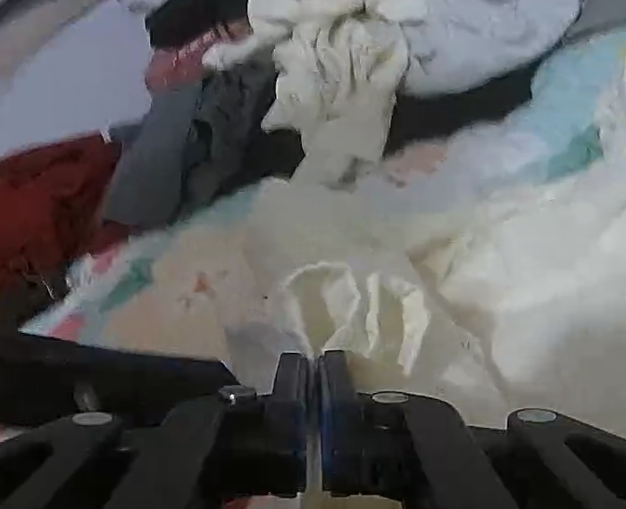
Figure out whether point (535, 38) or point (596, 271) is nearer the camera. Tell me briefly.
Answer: Should be point (596, 271).
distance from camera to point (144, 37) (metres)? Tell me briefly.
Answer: Roughly 1.081 metres from the viewpoint.
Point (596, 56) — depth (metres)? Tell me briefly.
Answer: Around 0.369 metres.
